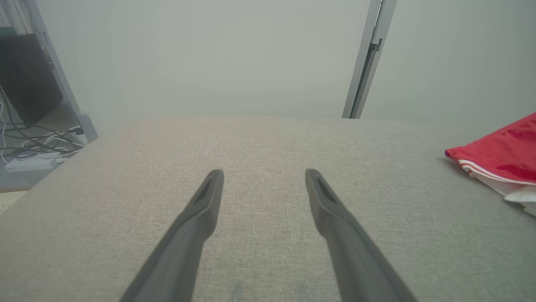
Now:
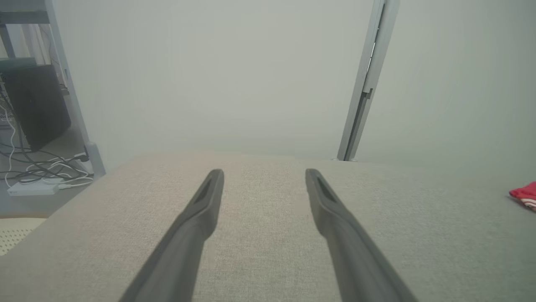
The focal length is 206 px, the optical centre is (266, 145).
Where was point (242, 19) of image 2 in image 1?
out of view
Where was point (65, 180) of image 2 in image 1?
[62, 154]
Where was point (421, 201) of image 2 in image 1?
[437, 153]
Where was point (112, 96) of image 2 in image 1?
[96, 59]
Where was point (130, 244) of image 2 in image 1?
[117, 204]
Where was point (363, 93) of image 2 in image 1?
[372, 45]
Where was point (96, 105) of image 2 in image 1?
[81, 70]
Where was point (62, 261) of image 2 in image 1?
[44, 225]
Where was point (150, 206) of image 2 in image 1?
[139, 165]
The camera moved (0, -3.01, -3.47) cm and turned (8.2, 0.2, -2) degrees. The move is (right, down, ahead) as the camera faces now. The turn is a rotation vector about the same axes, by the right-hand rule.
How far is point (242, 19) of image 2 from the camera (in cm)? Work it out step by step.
In image 1: out of view, so can't triangulate
Estimated depth ≈ 58.5 cm
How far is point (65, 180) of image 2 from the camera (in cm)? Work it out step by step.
In image 1: (62, 154)
Lens distortion: too large to triangulate
Estimated depth ≈ 97.0 cm
